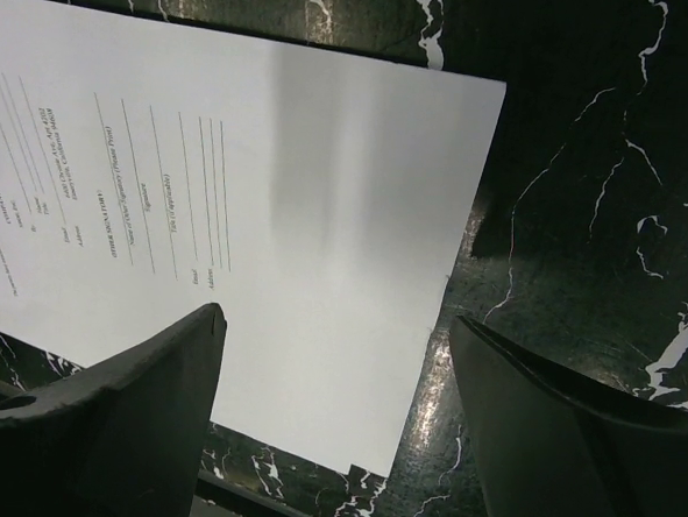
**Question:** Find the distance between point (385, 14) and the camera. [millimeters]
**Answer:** From the lens, point (385, 14) is about 134 millimeters away.

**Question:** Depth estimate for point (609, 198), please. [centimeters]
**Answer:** Point (609, 198) has a depth from the camera of 13.9 centimeters.

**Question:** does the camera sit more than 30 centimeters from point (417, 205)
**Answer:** no

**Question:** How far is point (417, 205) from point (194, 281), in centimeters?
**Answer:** The distance of point (417, 205) from point (194, 281) is about 12.0 centimeters.

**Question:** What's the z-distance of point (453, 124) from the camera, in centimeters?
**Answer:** Point (453, 124) has a depth from the camera of 14.3 centimeters.

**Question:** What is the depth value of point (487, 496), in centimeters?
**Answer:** Seen from the camera, point (487, 496) lies at a depth of 11.1 centimeters.

